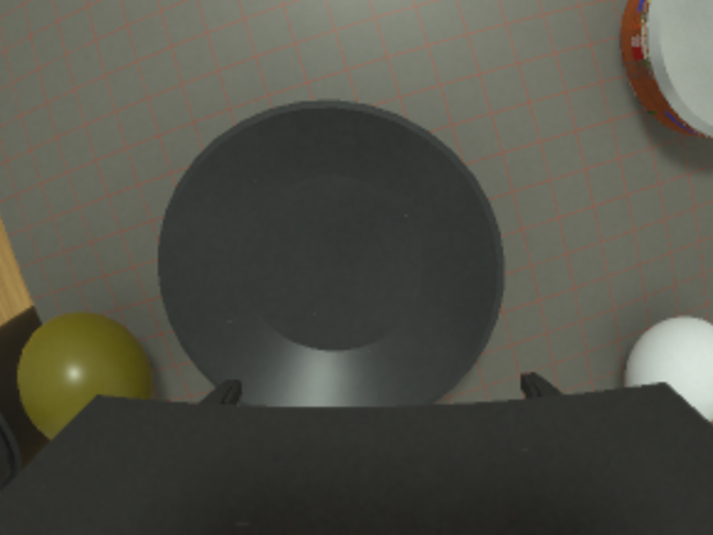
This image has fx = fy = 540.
What's the 3D distance the plate near (331,260) to the ball near (80,368)? Roughly is fine. Don't use digits. Twelve centimetres.
Distance of the can near (706,45) from the lens? Roughly is fine. Don't use digits. Eighteen centimetres.
Tell me the distance between the can near (706,45) and point (558,18). Roughly is fine. Don't use digits. Seven centimetres.
Q: distance between point (457,124) and point (662,92)? Roughly is fine. Don't use digits. Nine centimetres.
Tell me which of the plate near (331,260) and the ball near (80,368) sits nearer to the lens. The ball.
closest to cam between point (558,18) and point (70,269)? Point (558,18).
